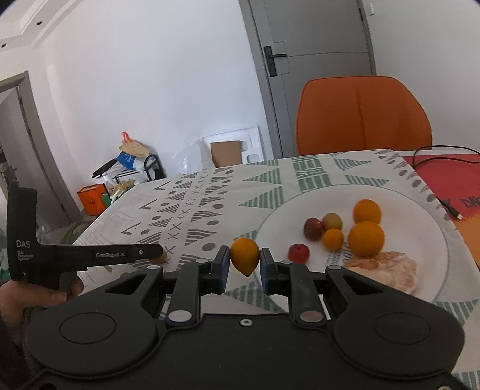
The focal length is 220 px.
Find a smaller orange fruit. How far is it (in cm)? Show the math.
Location: (332, 238)
Edge pixels: (332, 228), (332, 250)
Size in pixels = 250 − 228 = 22 px
True size ≈ 2.4 cm
Depth = focal length × true size / size in pixels = 220 × 2.4 / 22 = 24.0 cm
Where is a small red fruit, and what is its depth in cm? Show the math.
Location: (299, 252)
Edge pixels: (288, 250), (309, 255)
Size in pixels = √((309 − 288)² + (255 − 250)²) = 22 px
True size ≈ 2.2 cm
Depth = focal length × true size / size in pixels = 220 × 2.2 / 22 = 22.0 cm
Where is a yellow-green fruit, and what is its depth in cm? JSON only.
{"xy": [332, 221], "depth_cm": 24.6}
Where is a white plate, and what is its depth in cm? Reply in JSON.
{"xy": [410, 229], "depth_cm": 20.1}
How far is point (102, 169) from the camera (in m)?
1.774
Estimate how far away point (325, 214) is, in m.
0.270
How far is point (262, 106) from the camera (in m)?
1.547
